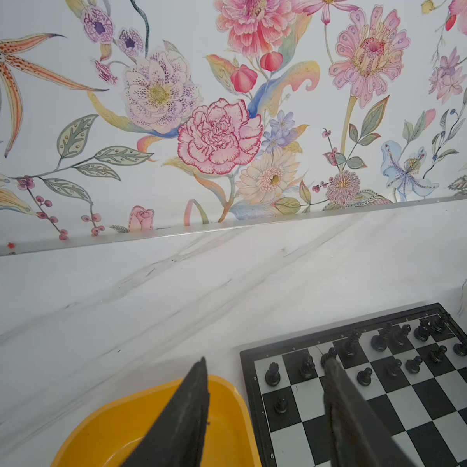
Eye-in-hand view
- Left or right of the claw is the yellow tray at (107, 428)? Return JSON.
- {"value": "left"}
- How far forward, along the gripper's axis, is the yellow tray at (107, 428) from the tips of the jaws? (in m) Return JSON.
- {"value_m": 0.08}
